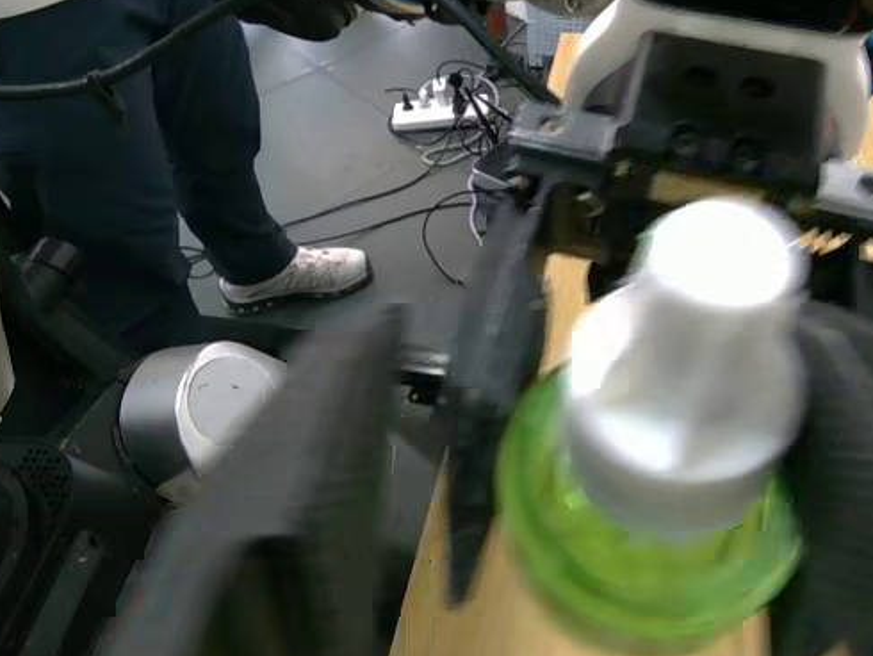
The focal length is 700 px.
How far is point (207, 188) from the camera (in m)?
0.933
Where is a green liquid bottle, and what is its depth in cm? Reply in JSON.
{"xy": [651, 523], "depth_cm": 7.9}
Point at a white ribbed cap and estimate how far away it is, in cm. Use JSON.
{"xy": [683, 416], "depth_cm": 7.6}
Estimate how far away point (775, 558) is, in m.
0.082
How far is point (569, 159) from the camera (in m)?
0.125
